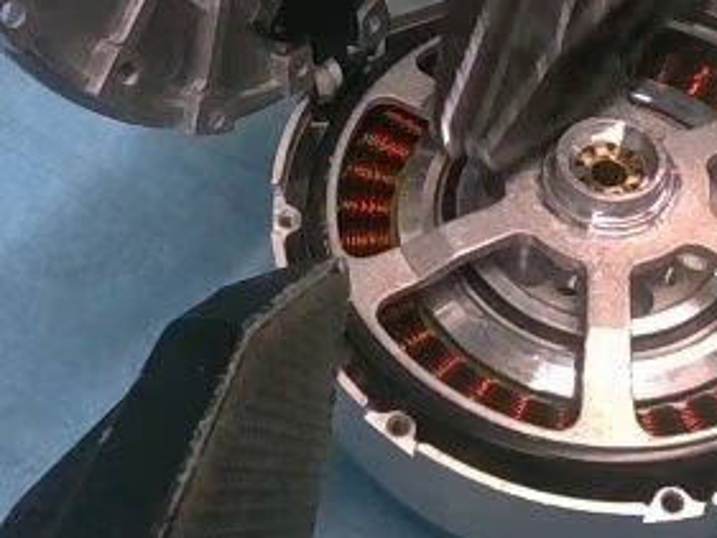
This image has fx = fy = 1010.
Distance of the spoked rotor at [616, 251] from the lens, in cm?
13.1 centimeters.
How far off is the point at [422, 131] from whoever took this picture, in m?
0.148 meters.
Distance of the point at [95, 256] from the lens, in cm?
17.6 centimeters.
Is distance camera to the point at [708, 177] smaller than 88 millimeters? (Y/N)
N.
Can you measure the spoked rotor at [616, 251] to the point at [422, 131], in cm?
3.5 centimeters.
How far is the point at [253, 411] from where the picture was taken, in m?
0.079 meters.
